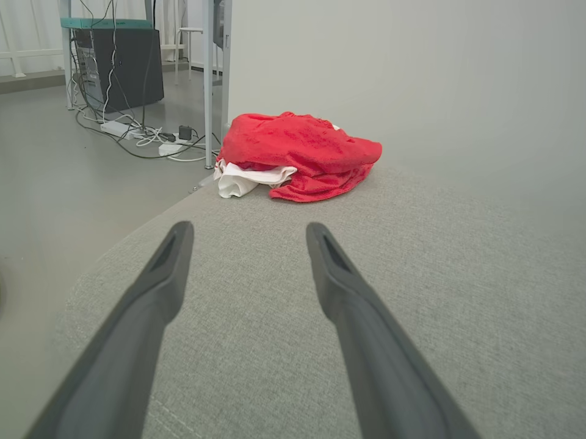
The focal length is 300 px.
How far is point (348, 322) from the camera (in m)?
0.069
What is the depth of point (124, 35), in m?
1.504
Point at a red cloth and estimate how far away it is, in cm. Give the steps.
Pixel: (288, 139)
Endpoints: (225, 135), (363, 179)
Size in the image = sqrt((363 - 225)^2 + (179 - 135)^2) = 145 px
Actual size ≈ 19.9 cm
Distance from the camera = focal length * actual size / size in the image = 300 * 19.9 / 145 = 41.2 cm
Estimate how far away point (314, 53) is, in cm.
77.7
